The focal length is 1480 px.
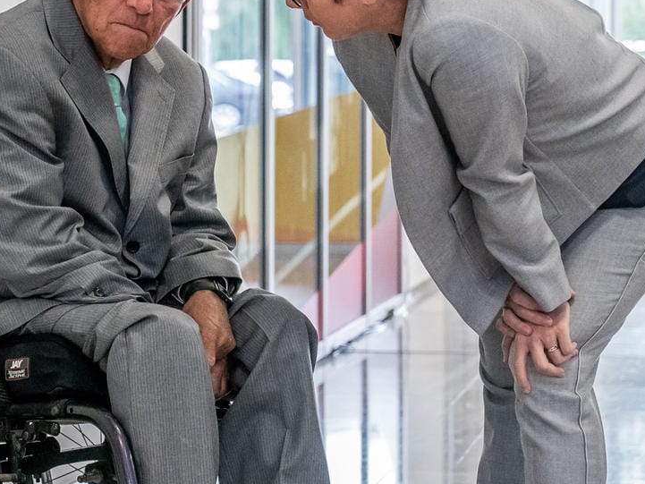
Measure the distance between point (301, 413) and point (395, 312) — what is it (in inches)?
207

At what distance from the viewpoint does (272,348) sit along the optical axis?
6.71ft

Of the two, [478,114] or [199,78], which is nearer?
[478,114]

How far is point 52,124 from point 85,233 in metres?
0.16

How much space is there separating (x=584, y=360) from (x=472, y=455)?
189cm

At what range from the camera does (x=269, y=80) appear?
543 cm

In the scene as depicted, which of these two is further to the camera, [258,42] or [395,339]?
[395,339]

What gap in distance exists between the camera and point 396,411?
15.0 feet

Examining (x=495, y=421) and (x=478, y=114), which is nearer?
(x=478, y=114)

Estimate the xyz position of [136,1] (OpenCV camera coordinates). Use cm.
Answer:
(-26, -34, 206)

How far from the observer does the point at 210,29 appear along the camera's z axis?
15.3 feet

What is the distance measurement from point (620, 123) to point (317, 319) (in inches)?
153

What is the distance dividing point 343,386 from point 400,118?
10.6ft

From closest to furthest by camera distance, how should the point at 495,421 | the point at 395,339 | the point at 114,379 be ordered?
the point at 114,379, the point at 495,421, the point at 395,339

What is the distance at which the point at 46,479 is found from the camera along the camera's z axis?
2.08 metres

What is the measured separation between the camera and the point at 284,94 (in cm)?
575

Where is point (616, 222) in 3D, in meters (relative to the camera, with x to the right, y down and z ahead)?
(0.39, -0.03, 2.07)

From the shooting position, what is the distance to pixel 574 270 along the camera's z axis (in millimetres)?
2062

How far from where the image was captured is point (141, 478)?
182cm

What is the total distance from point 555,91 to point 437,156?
170mm

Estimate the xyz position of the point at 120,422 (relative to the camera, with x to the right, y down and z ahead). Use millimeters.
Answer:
(-252, 226, 1837)

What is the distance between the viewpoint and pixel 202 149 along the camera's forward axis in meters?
2.30

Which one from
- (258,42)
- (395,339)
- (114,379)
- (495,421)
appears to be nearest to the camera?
(114,379)
